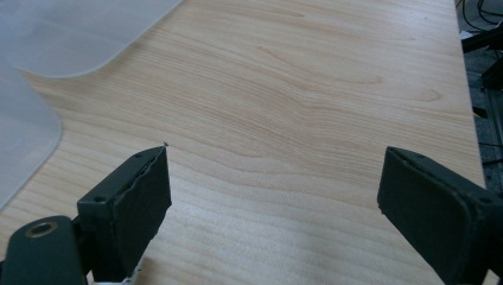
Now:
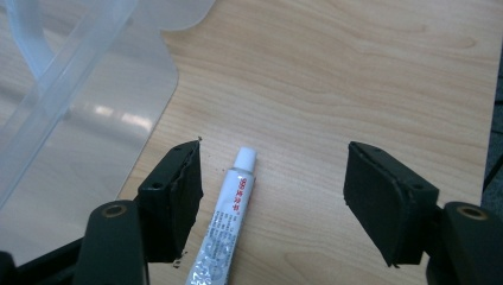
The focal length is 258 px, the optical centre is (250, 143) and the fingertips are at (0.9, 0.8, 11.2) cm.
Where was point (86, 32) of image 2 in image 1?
out of view
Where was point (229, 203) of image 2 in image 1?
out of view
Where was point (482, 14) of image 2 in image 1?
[440, 67]
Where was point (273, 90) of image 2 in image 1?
[190, 154]
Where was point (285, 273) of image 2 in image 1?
out of view
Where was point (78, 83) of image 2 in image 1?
out of view
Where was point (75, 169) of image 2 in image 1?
out of view
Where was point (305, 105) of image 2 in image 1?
[233, 174]
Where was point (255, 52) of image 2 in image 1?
[173, 107]
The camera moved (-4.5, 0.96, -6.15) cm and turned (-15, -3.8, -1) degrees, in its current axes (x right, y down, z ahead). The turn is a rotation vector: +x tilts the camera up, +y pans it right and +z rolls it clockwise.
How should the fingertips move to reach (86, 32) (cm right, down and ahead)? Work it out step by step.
Same point in image 1: out of view, so can't triangulate
Estimated depth ≈ 11.9 cm
Right of the camera ≈ -7.7 cm
Down from the camera ≈ -5.2 cm
From the fingertips = (right, down, depth) − fingertips = (-7.7, -5.2, 11.9) − (0.9, 0.8, 11.2) = (-8.6, -6.0, 0.7) cm
If I closed now, would that point be between the fingertips? no
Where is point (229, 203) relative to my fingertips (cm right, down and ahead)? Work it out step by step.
Same point in image 1: out of view, so can't triangulate
Estimated depth ≈ 17.4 cm
Right of the camera = (x − centre x) × depth / focal length = (229 − 250) × 17.4 / 258 = -1.4 cm
Down from the camera = (y − centre y) × depth / focal length = (203 − 143) × 17.4 / 258 = 4.0 cm
From the fingertips = (right, down, depth) − fingertips = (-1.4, 4.0, 17.4) − (0.9, 0.8, 11.2) = (-2.3, 3.2, 6.2) cm
If I closed now, would that point be between the fingertips? no
